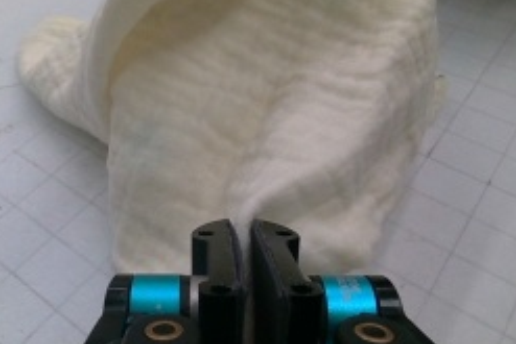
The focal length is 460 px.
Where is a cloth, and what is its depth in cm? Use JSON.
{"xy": [249, 90], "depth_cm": 16.3}
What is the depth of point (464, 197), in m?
0.17
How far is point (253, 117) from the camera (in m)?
0.16
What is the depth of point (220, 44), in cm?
16.4
